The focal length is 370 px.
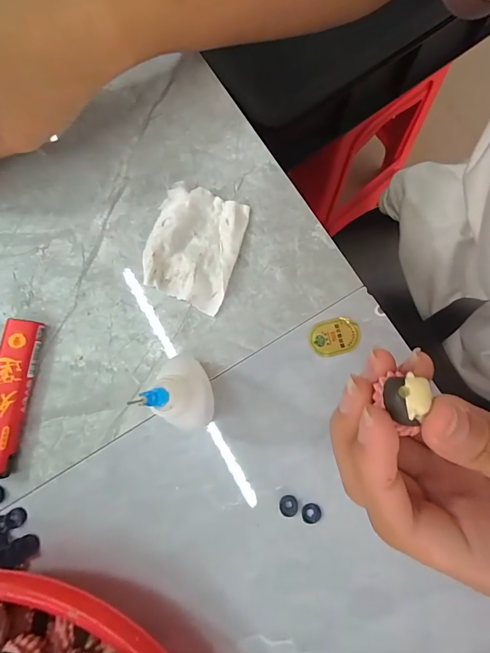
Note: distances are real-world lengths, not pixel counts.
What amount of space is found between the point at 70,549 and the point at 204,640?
0.077 metres

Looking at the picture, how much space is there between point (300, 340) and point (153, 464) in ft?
0.323

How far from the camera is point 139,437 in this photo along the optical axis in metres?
0.195

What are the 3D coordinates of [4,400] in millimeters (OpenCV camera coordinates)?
(-121, 36, 190)

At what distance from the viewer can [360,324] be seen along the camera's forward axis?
19.8 centimetres

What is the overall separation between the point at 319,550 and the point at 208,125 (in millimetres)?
243

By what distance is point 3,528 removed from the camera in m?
0.190

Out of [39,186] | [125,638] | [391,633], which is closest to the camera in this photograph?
[125,638]

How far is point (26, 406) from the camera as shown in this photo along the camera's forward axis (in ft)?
0.638

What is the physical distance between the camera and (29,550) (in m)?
0.187

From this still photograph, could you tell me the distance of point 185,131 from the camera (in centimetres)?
22.1

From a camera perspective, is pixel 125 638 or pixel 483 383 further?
pixel 483 383

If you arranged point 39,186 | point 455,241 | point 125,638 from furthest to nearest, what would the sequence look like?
point 455,241, point 39,186, point 125,638

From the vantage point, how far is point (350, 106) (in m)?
0.428

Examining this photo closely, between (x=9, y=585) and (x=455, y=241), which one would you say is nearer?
(x=9, y=585)

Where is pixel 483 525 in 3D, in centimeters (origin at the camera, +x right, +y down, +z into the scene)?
(8.0, 6.5, 12.6)

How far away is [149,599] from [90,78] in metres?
0.255

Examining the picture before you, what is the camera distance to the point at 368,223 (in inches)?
17.76

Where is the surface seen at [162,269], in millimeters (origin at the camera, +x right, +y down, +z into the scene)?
(-46, -33, 206)

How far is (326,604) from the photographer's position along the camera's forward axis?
0.180 meters

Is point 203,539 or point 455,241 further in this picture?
point 455,241

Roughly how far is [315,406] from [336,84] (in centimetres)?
35.4

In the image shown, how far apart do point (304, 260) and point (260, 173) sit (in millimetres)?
61
